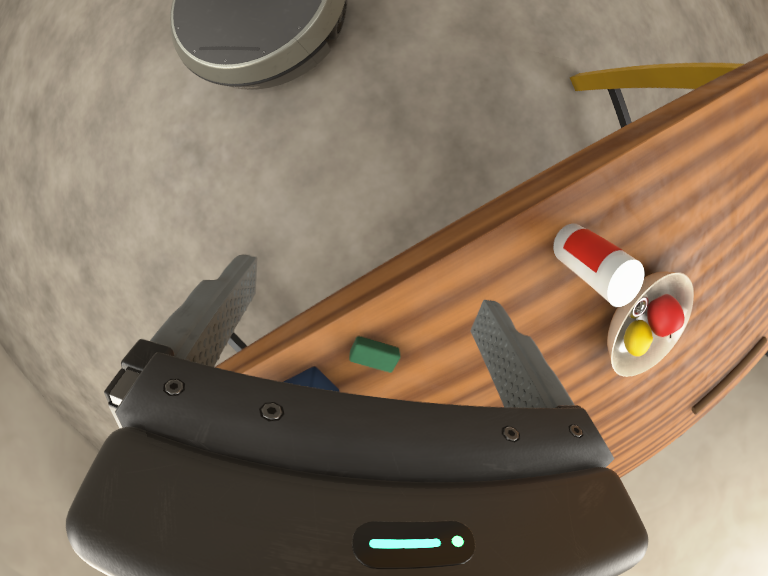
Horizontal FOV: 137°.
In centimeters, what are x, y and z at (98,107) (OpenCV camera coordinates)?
(-119.3, -75.4, 81.3)

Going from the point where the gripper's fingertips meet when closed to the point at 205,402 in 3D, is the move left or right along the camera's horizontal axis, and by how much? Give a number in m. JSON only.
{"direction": "left", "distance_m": 0.027}

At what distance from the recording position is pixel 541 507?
0.147 ft

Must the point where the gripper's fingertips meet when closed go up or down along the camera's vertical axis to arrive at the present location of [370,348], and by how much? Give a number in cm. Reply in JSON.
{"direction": "down", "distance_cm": 5.8}

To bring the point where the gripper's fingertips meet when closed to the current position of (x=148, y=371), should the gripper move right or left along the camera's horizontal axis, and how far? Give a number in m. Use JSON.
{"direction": "left", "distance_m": 0.042}

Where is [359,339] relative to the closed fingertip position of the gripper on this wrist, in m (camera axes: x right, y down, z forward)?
(-0.019, 0.049, 0.178)

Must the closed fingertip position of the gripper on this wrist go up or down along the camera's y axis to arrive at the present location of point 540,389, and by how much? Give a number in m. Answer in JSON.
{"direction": "down", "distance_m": 0.031}

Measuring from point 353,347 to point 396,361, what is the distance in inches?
1.88

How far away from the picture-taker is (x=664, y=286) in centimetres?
32.0

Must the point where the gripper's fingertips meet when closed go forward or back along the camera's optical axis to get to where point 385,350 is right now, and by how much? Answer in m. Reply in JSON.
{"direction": "forward", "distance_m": 0.179}

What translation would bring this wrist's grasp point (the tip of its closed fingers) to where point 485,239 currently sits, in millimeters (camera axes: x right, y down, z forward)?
(103, -50, 142)

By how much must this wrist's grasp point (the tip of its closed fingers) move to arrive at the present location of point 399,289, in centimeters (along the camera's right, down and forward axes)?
(2.2, -0.3, 16.3)

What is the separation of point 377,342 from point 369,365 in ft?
0.086

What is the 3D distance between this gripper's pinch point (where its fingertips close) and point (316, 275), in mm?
1112

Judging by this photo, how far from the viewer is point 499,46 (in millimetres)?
855

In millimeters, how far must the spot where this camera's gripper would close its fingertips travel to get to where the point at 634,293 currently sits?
234

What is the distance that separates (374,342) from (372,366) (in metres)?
0.026

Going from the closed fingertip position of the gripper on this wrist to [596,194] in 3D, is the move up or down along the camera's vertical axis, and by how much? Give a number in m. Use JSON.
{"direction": "up", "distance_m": 0.101}

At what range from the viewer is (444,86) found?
930 millimetres

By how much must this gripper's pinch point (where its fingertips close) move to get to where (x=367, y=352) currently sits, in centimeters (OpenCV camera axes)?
(-1.1, 6.2, 17.4)
